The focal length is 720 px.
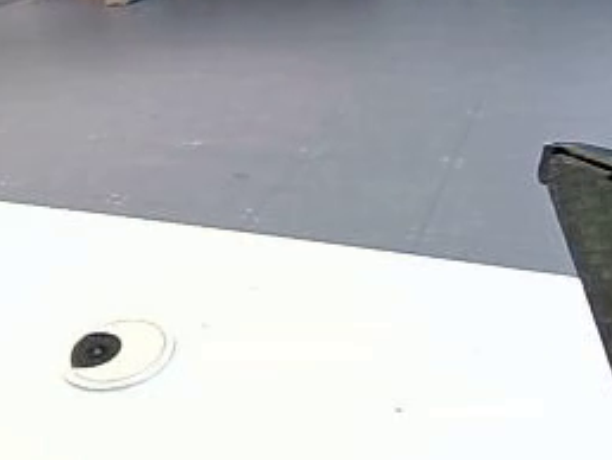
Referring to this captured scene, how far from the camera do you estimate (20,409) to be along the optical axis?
1.131 ft

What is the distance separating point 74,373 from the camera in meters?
0.366

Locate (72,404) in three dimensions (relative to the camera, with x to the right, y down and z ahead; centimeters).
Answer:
(-11.2, 8.3, 34.7)

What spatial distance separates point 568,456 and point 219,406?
0.143 metres

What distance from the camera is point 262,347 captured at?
14.97 inches

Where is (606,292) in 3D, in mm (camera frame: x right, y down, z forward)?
(34, 7, 91)

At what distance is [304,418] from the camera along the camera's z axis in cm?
33.7

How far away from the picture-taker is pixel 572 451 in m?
0.319

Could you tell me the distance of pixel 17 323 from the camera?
40.6 cm

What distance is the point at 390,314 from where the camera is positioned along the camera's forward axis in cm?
40.1

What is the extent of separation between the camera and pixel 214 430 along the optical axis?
331mm

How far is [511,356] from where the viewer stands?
37.0cm

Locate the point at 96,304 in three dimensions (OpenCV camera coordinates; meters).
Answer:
(-0.123, 0.044, 0.421)
